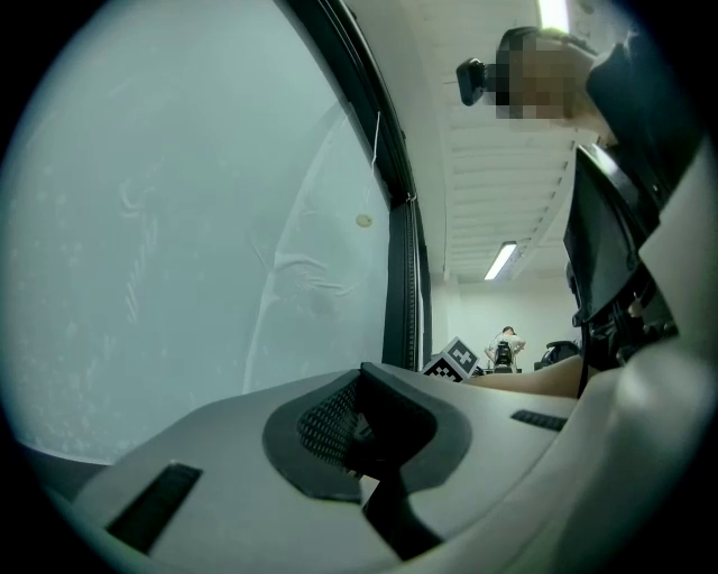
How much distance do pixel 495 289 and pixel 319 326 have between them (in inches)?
143.45

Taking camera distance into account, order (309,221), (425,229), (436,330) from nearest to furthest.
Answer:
(309,221), (425,229), (436,330)

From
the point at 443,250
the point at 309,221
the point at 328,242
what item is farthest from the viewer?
the point at 443,250

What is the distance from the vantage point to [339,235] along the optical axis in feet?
0.92

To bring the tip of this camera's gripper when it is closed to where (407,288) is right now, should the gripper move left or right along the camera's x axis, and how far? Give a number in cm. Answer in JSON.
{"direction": "right", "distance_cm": 13.3}

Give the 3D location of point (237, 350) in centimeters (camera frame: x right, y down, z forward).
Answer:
(-10.0, 5.1, 11.4)

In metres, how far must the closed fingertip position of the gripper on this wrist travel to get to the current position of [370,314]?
0.28

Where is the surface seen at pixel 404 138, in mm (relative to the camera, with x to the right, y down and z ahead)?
(338, -1171, 1055)

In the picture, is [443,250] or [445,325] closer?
[443,250]

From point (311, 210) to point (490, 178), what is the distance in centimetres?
208.8

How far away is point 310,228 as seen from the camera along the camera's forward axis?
0.698 feet

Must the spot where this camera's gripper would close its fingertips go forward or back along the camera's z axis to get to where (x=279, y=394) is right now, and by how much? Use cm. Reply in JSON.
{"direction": "back", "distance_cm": 4.0}

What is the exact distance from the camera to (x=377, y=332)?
0.42m

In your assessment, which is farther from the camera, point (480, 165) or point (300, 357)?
point (480, 165)

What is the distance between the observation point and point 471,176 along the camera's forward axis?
4.509ft

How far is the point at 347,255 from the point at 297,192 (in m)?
0.14

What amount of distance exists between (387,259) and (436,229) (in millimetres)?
1725

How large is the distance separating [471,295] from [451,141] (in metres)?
2.56

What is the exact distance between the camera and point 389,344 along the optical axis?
1.500ft

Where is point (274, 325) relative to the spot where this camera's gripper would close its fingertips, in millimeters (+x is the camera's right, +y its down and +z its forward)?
(-93, -15, 43)

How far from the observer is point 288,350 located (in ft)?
0.54

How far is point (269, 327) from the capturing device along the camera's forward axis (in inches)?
5.80

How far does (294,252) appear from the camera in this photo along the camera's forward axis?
185mm

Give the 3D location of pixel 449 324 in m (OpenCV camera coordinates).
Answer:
(1.488, 0.639, 2.642)

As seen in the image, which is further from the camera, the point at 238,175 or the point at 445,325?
the point at 445,325

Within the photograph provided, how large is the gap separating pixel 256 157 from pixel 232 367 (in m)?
0.20

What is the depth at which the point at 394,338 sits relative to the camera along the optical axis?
46.0 cm
